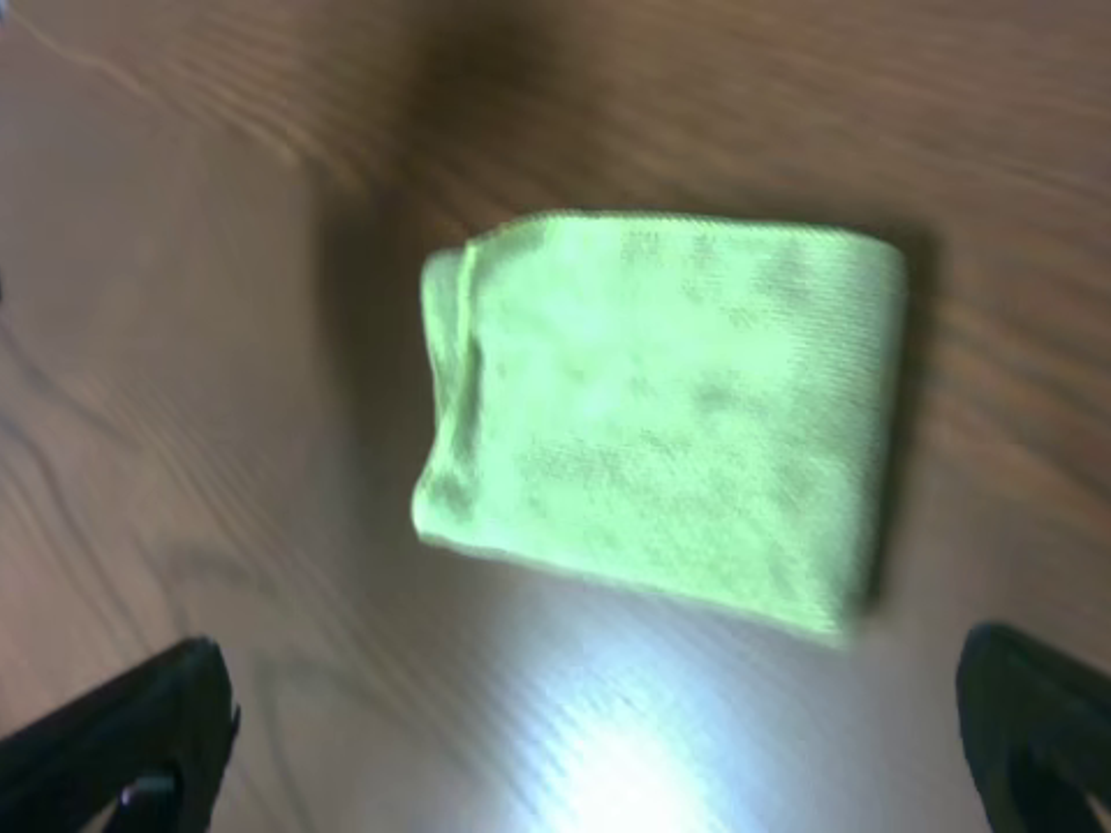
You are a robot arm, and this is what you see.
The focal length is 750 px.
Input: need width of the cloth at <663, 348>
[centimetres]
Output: About 15.0 centimetres across.
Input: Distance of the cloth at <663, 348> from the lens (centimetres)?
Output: It's about 22.4 centimetres away.
